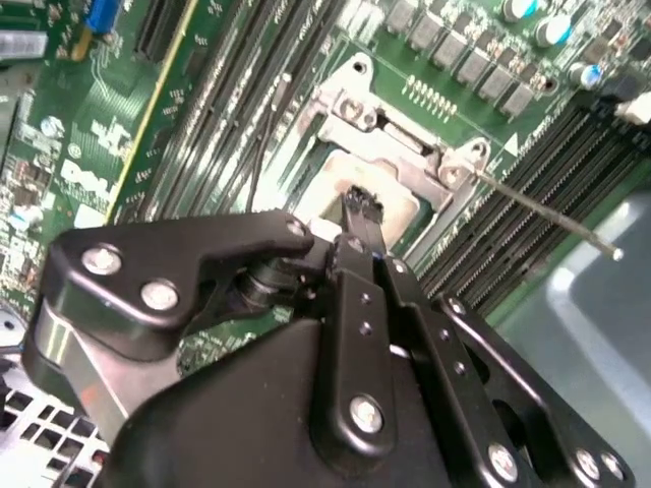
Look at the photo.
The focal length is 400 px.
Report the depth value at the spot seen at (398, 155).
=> 153 millimeters
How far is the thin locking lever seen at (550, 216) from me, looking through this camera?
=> 112 millimeters
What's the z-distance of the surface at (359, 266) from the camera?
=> 113 millimeters
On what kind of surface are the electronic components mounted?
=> A computer circuit board
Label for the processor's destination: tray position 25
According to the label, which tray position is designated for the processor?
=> Position 25
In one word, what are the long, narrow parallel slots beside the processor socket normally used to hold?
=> Memory
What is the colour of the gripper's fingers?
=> The gripper's fingers are black.
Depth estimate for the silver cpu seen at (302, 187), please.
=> 163 millimeters
